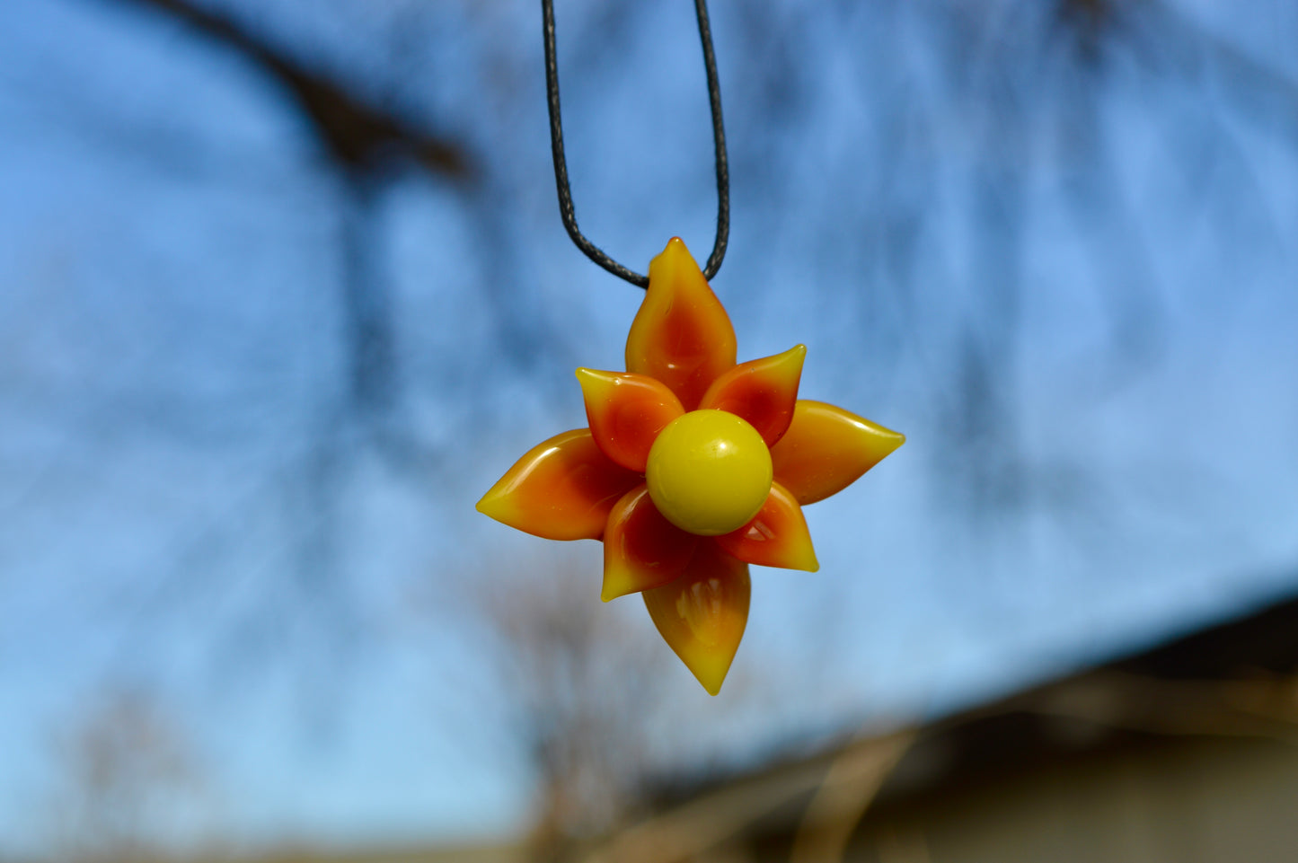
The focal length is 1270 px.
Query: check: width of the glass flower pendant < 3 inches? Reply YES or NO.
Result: YES
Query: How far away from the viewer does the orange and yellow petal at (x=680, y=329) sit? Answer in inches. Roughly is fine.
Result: approx. 5 inches
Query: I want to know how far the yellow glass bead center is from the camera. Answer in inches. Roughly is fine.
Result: approx. 5 inches
